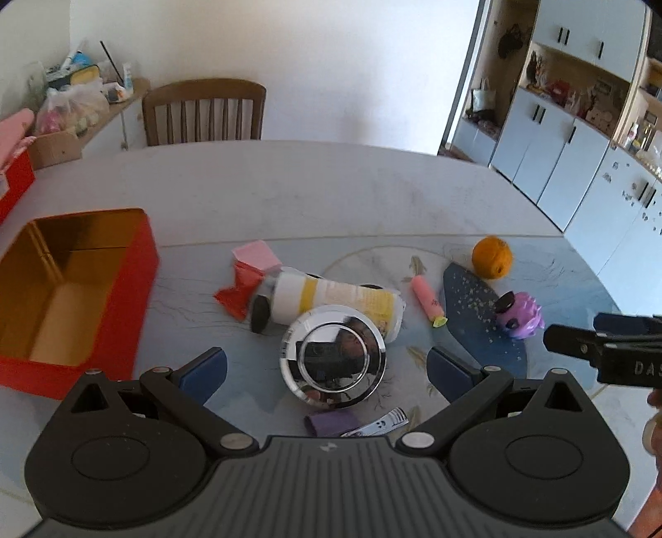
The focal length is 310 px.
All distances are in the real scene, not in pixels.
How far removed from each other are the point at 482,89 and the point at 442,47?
1939 mm

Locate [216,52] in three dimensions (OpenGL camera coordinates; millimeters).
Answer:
(-395, 800, -844)

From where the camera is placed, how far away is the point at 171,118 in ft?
3.018

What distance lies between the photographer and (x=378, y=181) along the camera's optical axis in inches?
19.44

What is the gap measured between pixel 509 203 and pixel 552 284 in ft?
0.759

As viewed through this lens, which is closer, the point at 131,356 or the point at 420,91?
the point at 131,356

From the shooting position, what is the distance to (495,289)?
350 millimetres

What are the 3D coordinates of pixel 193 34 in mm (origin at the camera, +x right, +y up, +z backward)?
(-468, 850, -764)

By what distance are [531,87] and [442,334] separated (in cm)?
269.5

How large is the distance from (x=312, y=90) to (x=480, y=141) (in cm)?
209.6

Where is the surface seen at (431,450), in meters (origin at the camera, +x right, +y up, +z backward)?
(0.022, -0.036, -0.055)

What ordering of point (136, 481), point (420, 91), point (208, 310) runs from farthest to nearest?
point (420, 91) > point (208, 310) > point (136, 481)

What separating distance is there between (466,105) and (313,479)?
3.359 m

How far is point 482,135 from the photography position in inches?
94.13

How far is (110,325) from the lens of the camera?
0.183 metres

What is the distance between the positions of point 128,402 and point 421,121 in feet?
4.799

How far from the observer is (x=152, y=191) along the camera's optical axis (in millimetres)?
396

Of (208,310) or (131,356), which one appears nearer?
(131,356)

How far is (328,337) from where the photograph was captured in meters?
0.210

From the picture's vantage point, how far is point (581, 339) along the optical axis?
0.456 feet

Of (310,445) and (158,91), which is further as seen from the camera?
(158,91)

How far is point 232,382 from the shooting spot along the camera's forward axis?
0.227 meters

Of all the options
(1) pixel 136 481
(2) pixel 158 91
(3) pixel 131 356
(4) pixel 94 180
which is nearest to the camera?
(1) pixel 136 481
